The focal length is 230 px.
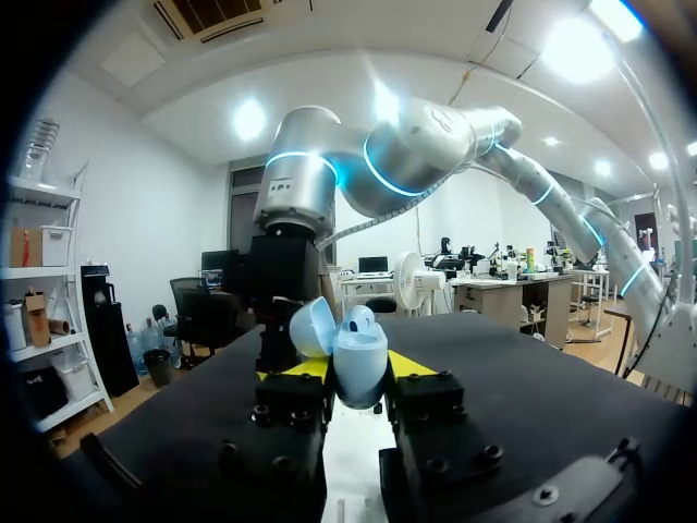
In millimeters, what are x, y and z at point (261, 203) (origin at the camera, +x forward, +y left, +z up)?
(233, 108, 71)

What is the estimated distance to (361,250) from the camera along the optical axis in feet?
9.166

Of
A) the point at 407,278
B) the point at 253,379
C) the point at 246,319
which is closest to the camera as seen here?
the point at 253,379

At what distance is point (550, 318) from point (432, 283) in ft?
3.860

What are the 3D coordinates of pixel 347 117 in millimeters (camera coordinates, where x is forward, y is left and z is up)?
(2092, 117, 1607)

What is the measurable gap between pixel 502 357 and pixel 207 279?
258.2cm

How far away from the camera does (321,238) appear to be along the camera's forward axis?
0.894ft

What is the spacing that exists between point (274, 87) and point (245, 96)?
0.984 ft

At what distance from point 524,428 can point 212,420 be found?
1.127 feet

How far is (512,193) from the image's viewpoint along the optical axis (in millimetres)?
2748

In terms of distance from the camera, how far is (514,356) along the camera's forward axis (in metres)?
0.311

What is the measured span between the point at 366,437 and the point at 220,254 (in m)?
2.702

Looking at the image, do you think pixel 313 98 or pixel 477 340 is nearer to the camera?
pixel 477 340

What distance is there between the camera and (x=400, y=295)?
1.187 meters

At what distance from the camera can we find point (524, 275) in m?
1.382

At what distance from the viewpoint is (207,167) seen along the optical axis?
254.6cm

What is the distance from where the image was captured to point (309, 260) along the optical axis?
245 millimetres

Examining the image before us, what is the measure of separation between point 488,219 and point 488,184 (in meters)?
0.520

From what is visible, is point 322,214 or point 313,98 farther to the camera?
point 313,98

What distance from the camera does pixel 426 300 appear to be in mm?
1248

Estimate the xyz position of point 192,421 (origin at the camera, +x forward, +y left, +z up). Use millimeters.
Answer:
(169, 197, -182)

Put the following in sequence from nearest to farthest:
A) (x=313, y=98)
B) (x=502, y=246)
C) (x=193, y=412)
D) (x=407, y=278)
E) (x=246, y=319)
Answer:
(x=193, y=412)
(x=407, y=278)
(x=313, y=98)
(x=246, y=319)
(x=502, y=246)
